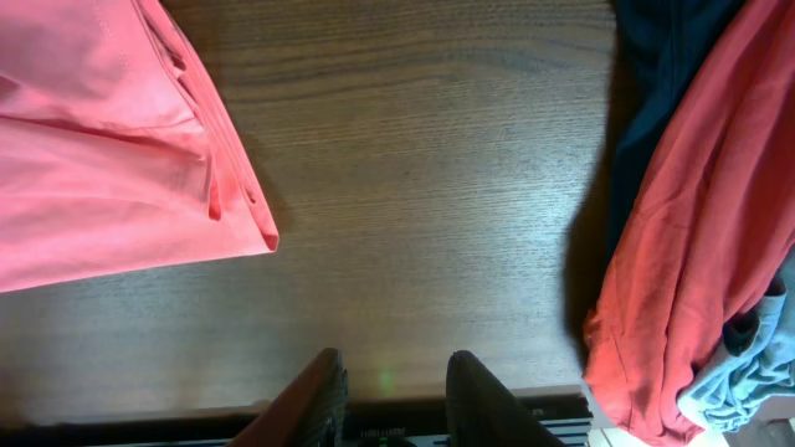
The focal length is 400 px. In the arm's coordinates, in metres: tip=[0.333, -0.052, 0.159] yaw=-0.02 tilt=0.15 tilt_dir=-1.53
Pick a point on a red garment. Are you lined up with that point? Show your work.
Red garment: pixel (704, 243)
Going straight down, the gripper lands at: (392, 123)
Gap right in the picture ≈ 0.178 m
Gap up in the picture ≈ -0.054 m
Picture right, in the arm's axes = (cos(yaw), sin(yaw)) = (cos(-0.02), sin(-0.02)) = (1.000, -0.020)
Picture up, in the arm's axes = (-sin(yaw), cos(yaw)) = (0.020, 1.000)
Move = gap right × picture right + gap up × picture up = 0.178 × (1.000, -0.020) + (-0.054) × (0.020, 1.000) = (0.177, -0.058) m
New position = tip + move = (0.333, -0.052) + (0.177, -0.058) = (0.510, -0.110) m
Length of the move = √(0.177² + (-0.058)²) = 0.186 m
Lined up (within 0.02 m)? 0.186 ≥ 0.02, so no
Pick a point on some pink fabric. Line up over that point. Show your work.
Pink fabric: pixel (131, 193)
Going straight down, the gripper lands at: (392, 123)
Gap right in the picture ≈ -0.173 m
Gap up in the picture ≈ -0.046 m
Picture right, in the arm's axes = (cos(yaw), sin(yaw)) = (cos(-0.02), sin(-0.02)) = (1.000, -0.020)
Picture up, in the arm's axes = (-sin(yaw), cos(yaw)) = (0.020, 1.000)
Move = gap right × picture right + gap up × picture up = -0.173 × (1.000, -0.020) + (-0.046) × (0.020, 1.000) = (-0.174, -0.043) m
New position = tip + move = (0.333, -0.052) + (-0.174, -0.043) = (0.159, -0.095) m
Length of the move = √((-0.174)² + (-0.043)²) = 0.179 m
Lined up before the move (within 0.02 m)? 0.179 ≥ 0.02, so no
